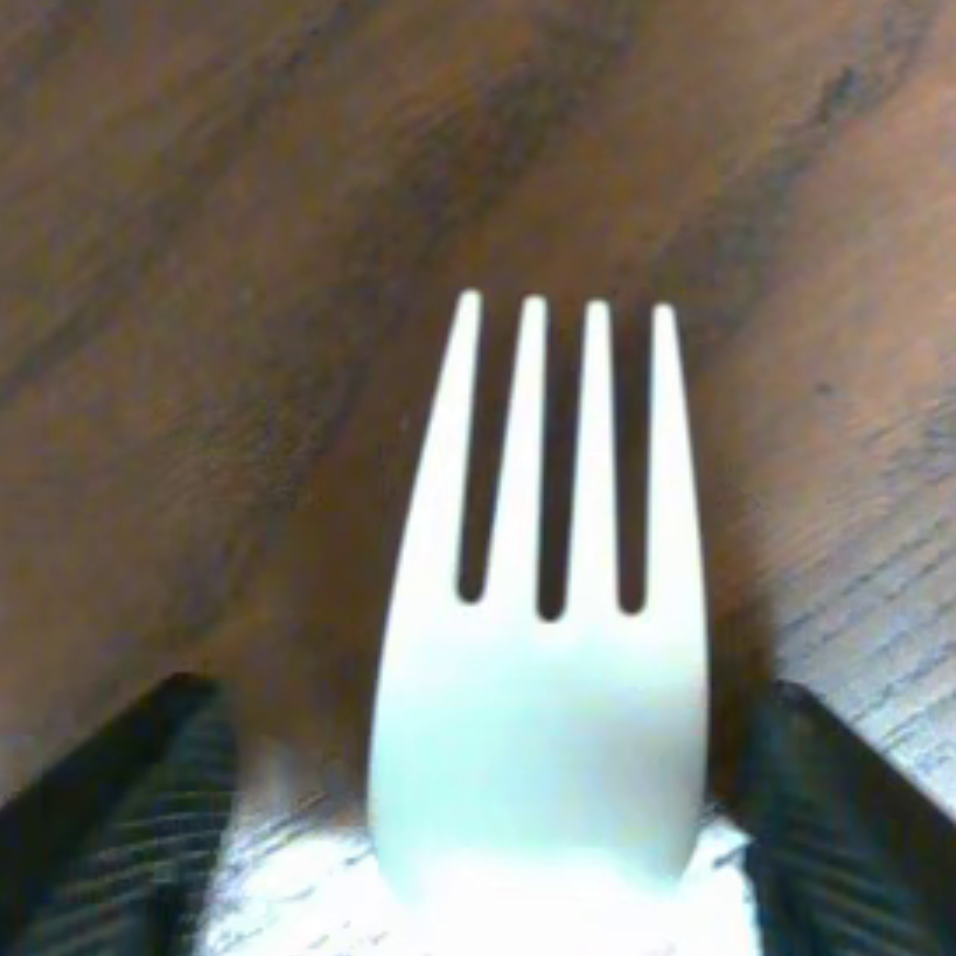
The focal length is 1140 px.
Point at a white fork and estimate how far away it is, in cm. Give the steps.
Position in the image: (541, 712)
Edges: (390, 610), (705, 633)
Size in pixels = √((705 − 390)² + (633 − 610)²) = 316 px
Real size ≈ 2.5 cm
Depth = focal length × real size ÷ size in pixels = 1140 × 2.5 ÷ 316 = 9.0 cm
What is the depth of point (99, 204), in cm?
9.3
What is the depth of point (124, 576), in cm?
9.7
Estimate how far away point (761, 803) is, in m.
0.091
